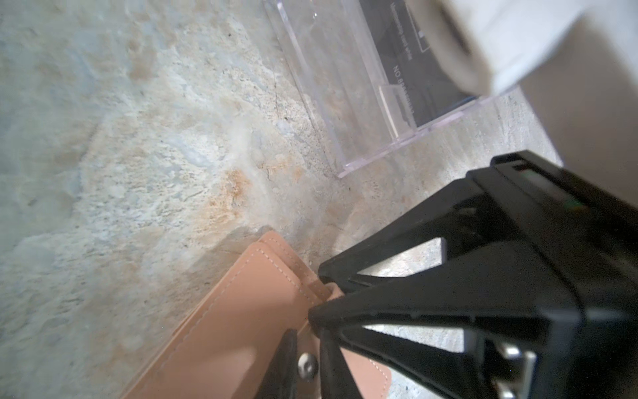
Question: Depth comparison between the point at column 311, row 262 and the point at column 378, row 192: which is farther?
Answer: point at column 378, row 192

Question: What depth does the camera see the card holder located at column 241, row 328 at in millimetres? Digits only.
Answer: 93

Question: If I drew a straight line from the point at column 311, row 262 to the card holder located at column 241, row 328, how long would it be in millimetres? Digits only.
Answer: 44

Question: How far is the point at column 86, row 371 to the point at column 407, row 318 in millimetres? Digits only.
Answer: 111

